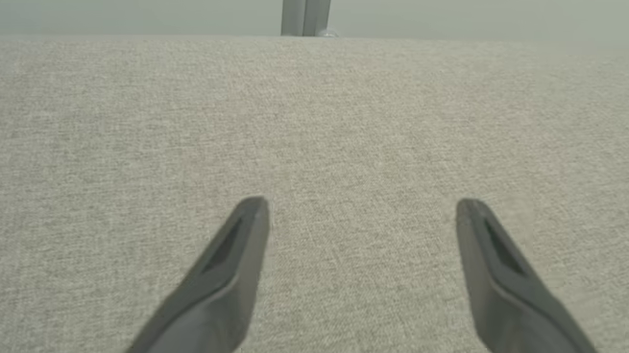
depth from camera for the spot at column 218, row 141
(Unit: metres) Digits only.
0.22
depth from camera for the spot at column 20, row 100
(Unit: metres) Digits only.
0.22
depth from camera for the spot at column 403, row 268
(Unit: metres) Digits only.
0.17
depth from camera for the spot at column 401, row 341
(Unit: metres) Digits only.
0.15
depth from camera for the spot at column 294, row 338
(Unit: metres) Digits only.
0.14
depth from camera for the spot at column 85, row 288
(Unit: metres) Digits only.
0.15
